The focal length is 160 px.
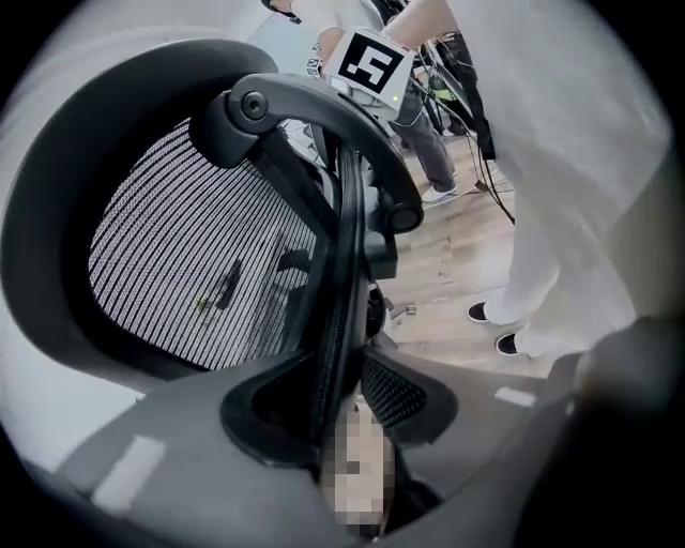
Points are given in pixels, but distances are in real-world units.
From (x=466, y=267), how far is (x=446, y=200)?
585 mm

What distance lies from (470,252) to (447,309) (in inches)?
15.45

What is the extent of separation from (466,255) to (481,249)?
10.0 cm

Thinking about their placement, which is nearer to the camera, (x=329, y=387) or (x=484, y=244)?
(x=329, y=387)

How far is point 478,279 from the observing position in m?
0.764

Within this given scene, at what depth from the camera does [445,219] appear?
103.2 cm

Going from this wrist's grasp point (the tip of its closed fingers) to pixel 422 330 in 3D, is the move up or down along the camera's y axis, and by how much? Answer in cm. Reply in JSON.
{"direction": "down", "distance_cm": 29.7}

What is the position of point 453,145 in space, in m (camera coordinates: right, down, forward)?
(1.166, -1.319, 1.214)

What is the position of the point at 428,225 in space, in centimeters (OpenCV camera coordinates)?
(66.5, -35.4, 111.1)

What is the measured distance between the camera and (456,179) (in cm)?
108.2

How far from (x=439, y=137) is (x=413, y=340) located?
1394mm

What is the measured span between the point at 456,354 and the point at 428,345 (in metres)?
0.164

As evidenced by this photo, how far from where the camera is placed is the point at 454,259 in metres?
0.903

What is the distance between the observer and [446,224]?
3.331 feet

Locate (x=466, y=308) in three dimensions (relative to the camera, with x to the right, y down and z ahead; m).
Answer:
(0.701, 0.207, 0.761)

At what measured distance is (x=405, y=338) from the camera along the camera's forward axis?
3.027ft

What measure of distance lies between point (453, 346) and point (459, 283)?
14.45 inches

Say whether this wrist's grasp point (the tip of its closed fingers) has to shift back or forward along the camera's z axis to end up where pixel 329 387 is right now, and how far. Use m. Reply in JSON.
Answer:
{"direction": "back", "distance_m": 0.034}

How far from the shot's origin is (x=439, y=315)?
33.38 inches

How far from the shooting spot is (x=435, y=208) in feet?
3.687

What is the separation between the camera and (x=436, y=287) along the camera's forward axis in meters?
0.923

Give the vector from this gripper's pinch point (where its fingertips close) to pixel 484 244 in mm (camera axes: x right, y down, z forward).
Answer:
(880, -223, 690)
